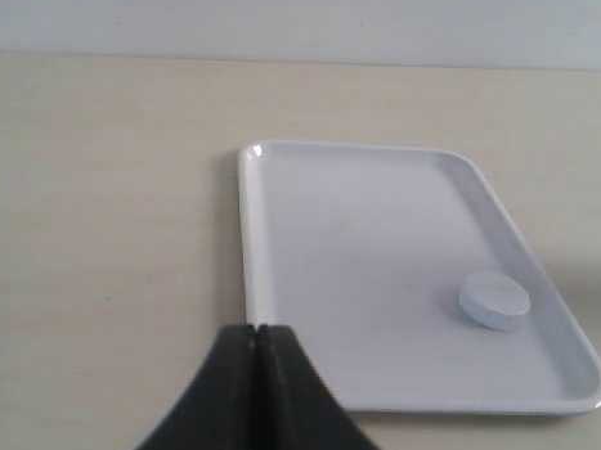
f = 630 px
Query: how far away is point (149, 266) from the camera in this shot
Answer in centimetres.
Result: 37.9
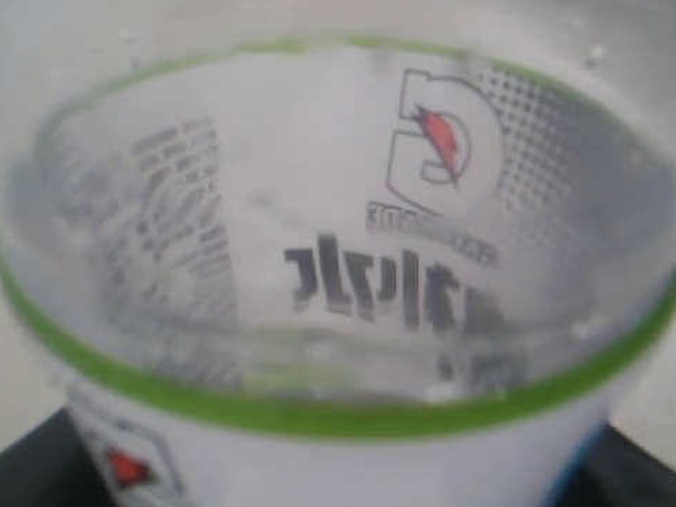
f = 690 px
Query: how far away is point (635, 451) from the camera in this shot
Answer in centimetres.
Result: 8.7
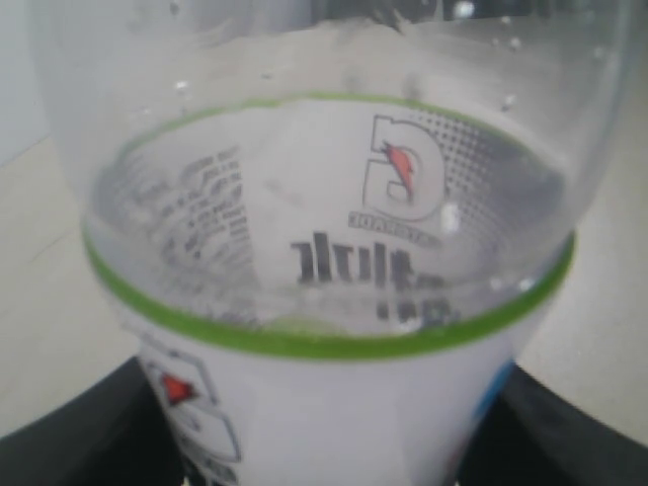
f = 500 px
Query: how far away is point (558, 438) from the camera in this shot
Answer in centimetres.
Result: 7.1
